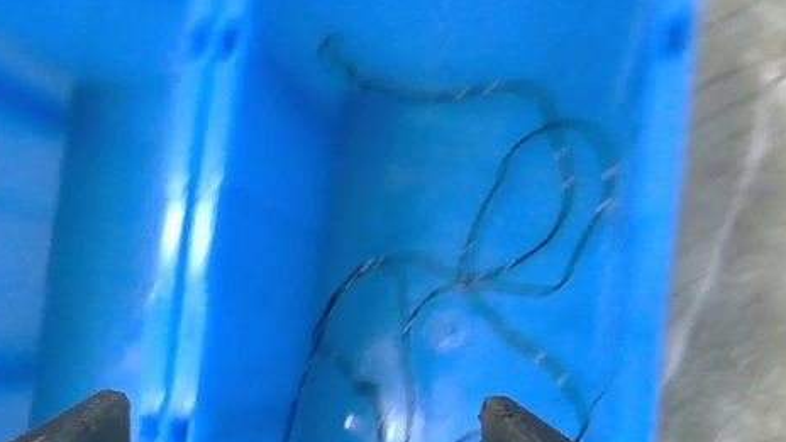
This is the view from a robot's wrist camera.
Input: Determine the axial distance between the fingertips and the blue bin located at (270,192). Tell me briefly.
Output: 14.0 cm or so.
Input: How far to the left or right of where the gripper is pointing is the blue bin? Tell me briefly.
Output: I'd say 1.8 cm to the left.
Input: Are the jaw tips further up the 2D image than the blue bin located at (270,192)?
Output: No.
